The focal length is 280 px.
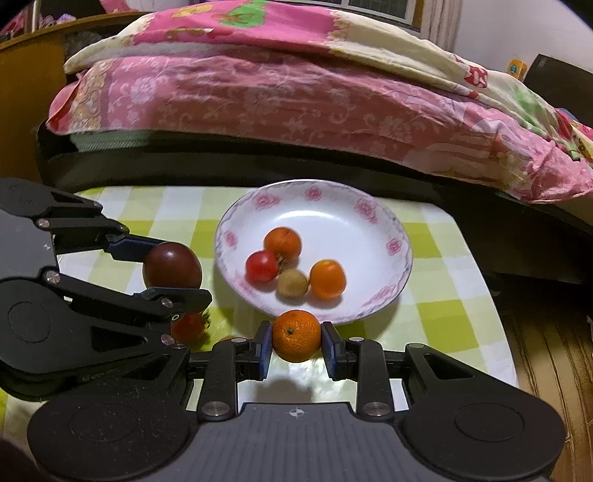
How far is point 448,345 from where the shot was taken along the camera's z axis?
0.22 metres

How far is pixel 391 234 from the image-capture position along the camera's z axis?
271 millimetres

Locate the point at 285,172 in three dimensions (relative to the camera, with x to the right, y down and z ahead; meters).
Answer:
(-0.016, -0.111, 0.332)

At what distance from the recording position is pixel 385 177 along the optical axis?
330 mm

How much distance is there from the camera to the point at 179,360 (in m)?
0.08

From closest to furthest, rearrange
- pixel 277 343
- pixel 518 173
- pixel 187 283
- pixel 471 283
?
pixel 277 343
pixel 187 283
pixel 471 283
pixel 518 173

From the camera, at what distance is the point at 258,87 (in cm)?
27.4

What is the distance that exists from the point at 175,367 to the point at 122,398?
0.88 inches

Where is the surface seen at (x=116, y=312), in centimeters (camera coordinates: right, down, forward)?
(-8.0, 2.2, 10.0)

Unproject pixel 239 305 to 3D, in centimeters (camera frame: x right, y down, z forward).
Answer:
(-5.3, 3.9, 23.8)

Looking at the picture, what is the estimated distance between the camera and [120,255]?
5.88 inches

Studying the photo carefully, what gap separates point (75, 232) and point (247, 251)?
171 mm

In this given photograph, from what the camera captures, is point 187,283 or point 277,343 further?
point 187,283

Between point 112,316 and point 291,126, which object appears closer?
point 112,316

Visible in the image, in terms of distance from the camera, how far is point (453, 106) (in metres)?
0.28

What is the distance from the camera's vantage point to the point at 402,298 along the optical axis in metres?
0.25

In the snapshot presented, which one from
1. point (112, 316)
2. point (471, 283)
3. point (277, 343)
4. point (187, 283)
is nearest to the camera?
point (112, 316)

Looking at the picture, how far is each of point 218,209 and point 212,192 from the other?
0.107ft

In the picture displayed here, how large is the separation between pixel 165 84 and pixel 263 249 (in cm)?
25.6

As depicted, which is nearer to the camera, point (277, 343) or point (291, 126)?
point (277, 343)

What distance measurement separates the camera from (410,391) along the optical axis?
0.08 meters

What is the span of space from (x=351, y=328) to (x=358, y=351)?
134mm

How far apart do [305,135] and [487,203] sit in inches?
11.49
